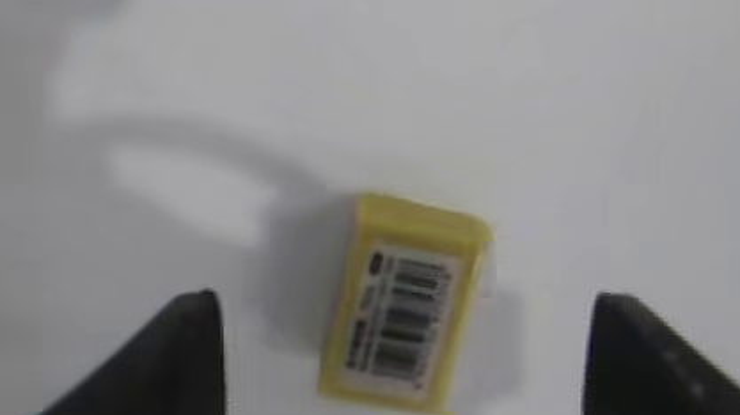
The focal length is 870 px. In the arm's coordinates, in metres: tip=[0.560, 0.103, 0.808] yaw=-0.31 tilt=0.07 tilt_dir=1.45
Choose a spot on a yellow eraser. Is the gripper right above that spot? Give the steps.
Yellow eraser: at (401, 302)
Spot straight below the gripper: (403, 304)
Gap right in the picture ≈ 0.000 m
Gap up in the picture ≈ 0.000 m
Picture right, in the arm's axes = (cos(yaw), sin(yaw)) = (cos(-0.31), sin(-0.31)) = (0.952, -0.305)
Picture up, in the arm's axes = (-sin(yaw), cos(yaw)) = (0.305, 0.952)
Move = gap right * picture right + gap up * picture up = 0.000 * (0.952, -0.305) + 0.000 * (0.305, 0.952) = (0.000, 0.000) m
Target = tip + move = (0.560, 0.103) + (0.000, 0.000) = (0.560, 0.103) m
Length of the move = sqrt(0.000^2 + 0.000^2) = 0.000 m
Lined up (within 0.02 m)? 0.000 < 0.02, so yes
